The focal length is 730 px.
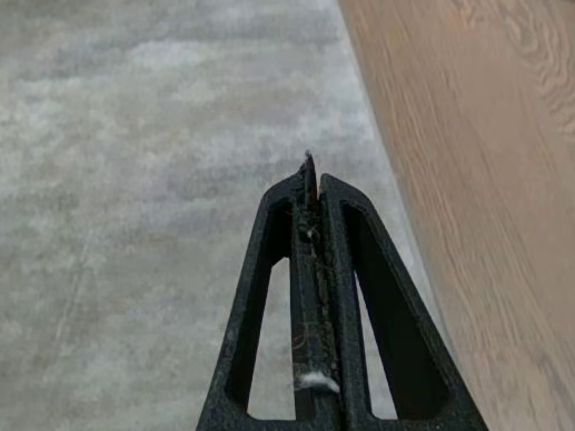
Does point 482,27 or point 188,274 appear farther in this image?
point 482,27

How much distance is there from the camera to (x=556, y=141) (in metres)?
1.080

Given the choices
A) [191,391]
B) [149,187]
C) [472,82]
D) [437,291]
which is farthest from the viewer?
[472,82]

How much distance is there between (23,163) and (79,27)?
343 millimetres

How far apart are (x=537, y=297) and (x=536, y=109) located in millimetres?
352

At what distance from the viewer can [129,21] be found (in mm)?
1294

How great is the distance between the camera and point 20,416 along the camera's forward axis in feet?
2.622

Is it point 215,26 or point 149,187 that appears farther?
point 215,26

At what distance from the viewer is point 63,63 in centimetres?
122.0

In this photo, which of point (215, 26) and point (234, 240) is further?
point (215, 26)

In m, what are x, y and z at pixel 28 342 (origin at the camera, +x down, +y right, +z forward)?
(0.156, -0.317, 0.863)

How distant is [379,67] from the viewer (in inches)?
47.27

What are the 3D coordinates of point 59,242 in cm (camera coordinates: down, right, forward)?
(3.7, -31.0, 96.5)

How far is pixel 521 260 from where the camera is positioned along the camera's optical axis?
93.8cm

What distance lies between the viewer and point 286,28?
127.3cm

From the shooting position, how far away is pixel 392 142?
3.551 feet

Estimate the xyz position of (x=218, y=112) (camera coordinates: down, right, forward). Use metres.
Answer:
(-0.160, -0.109, 1.131)

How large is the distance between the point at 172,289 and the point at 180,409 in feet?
0.544

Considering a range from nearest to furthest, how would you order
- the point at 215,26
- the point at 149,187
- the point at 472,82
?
the point at 149,187 < the point at 472,82 < the point at 215,26

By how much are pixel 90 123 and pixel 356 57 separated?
0.448m

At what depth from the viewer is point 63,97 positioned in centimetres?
116.3

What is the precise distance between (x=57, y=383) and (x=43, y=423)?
51 mm

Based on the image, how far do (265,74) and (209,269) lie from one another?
399 mm
